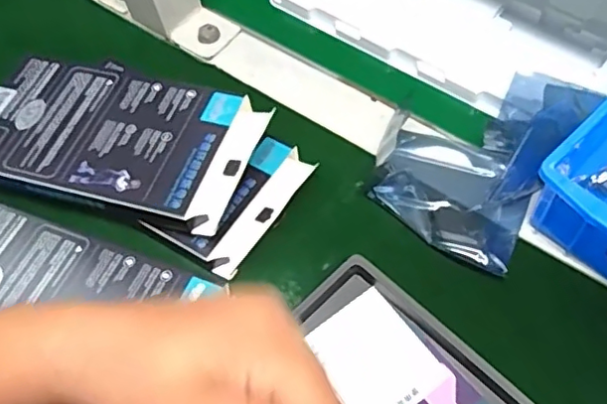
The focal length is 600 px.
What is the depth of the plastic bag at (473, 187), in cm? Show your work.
Edge pixels: (536, 75), (438, 251)
Real size ≈ 13.2 cm
Apparent size = √((536 - 438)² + (251 - 75)²) = 201 px
Depth = focal length × real size / apparent size = 600 × 13.2 / 201 = 39.4 cm
